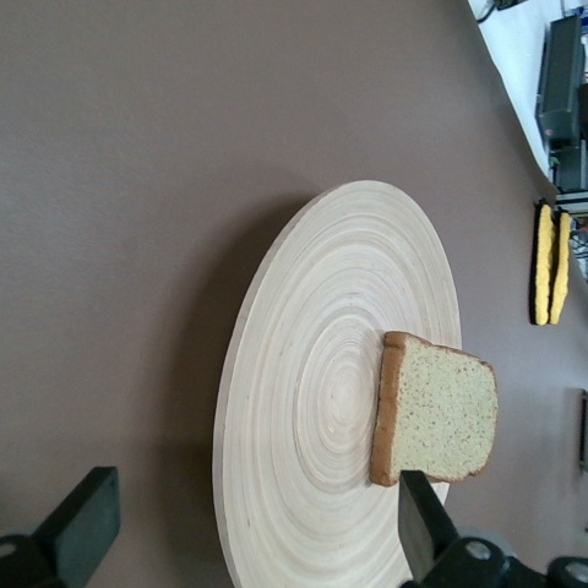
**does the gripper's pointing line pass within 1.7 centimeters of the plate at (324, 393)
Answer yes or no.**
no

**How far forward is the plate at (324, 393), measured from the fingertips along where the gripper points (cm)?**
around 15.2 centimeters

**How far is the bread at (440, 410) in front of your fingers, counting only the gripper's forward direction (cm)?**
around 22.0 centimeters

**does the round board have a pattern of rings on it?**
Yes, it has rings running around its surface.

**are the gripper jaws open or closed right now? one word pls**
Open

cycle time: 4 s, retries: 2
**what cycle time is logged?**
4 s

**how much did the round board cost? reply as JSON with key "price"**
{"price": "can't tell from the photo"}

